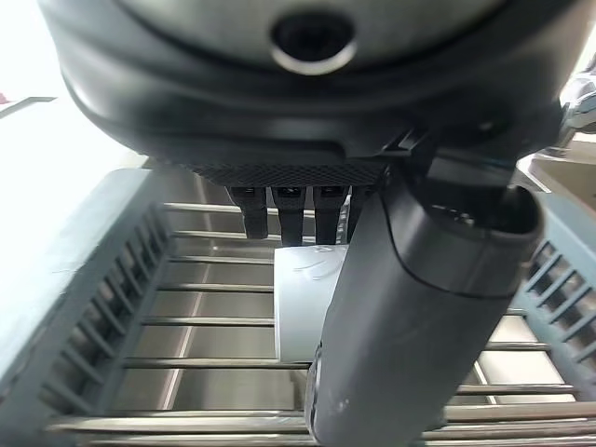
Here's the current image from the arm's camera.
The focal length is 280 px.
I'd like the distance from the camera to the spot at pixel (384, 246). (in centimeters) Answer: 6.2 centimeters
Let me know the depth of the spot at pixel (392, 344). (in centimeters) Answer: 6.7 centimeters
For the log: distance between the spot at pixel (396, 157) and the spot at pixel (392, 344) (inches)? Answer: 1.7 inches
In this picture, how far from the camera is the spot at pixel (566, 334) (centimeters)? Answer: 21.1 centimeters
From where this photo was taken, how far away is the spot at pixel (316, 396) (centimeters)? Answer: 9.6 centimeters
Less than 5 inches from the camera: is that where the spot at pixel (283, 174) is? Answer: yes
